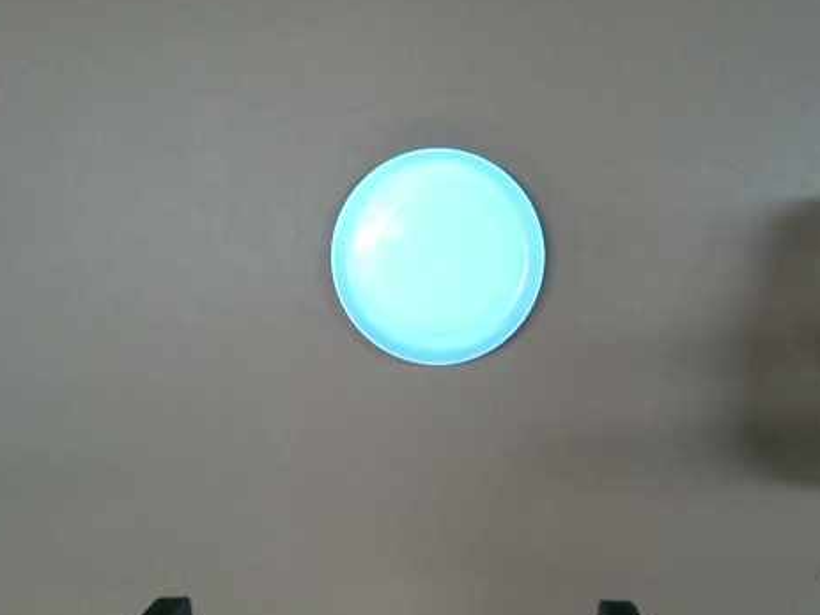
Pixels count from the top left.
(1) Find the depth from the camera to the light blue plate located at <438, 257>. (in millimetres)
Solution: ~608 millimetres
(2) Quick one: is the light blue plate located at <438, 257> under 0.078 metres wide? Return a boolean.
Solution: false
